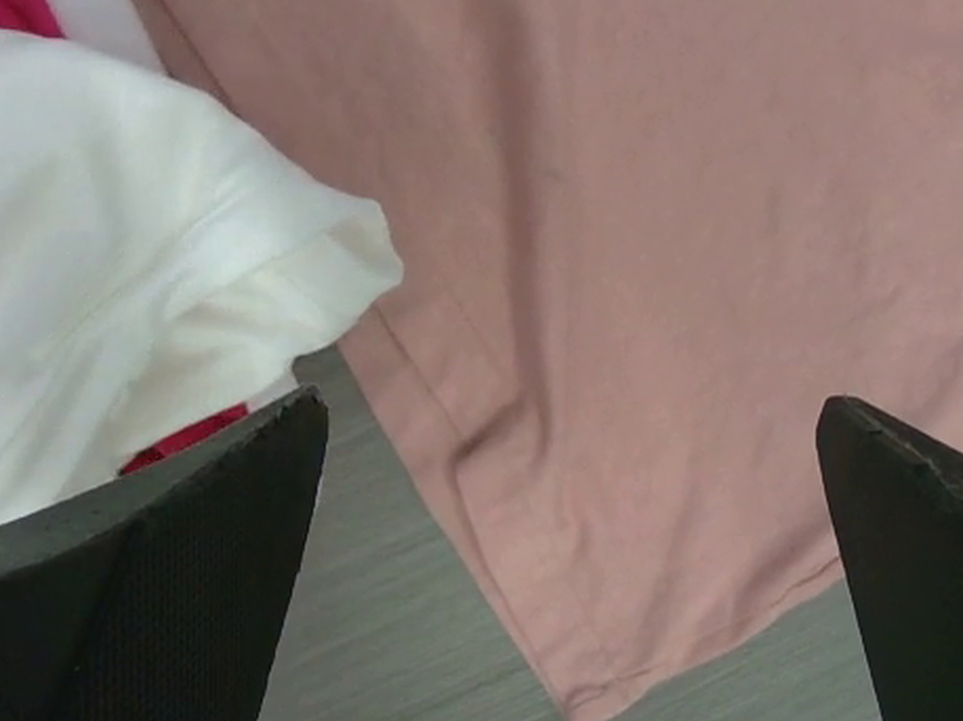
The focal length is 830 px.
(1) Suppose the image is mirrored across its vertical midline. Is the fabric at (789, 99) then left or right of centre?
Solution: Left
(2) Of two statements, 'the white garment at (135, 265) is left of the centre' and 'the white garment at (135, 265) is right of the centre', which is false, the second or the first?
Solution: The second
